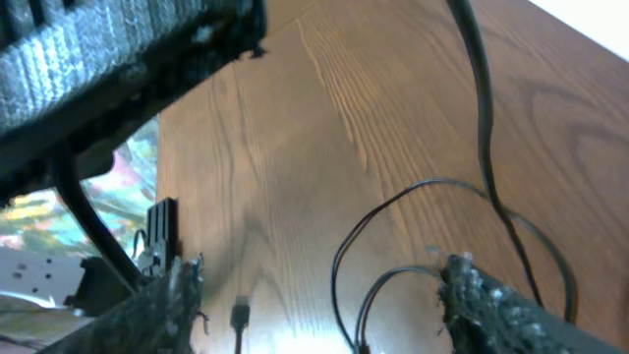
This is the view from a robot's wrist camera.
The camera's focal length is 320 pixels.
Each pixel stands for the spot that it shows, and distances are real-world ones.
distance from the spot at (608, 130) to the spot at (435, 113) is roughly 20.0 centimetres
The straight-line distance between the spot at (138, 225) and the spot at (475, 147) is 129.7 centimetres.
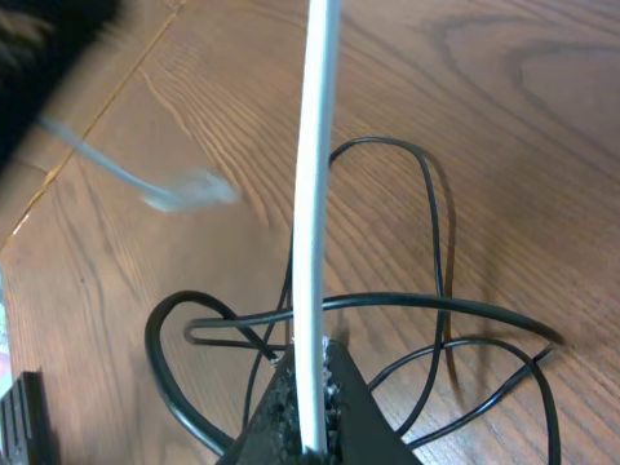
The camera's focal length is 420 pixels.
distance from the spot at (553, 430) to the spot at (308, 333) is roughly 24.8 centimetres
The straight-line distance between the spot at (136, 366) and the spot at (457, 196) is 38.6 centimetres.
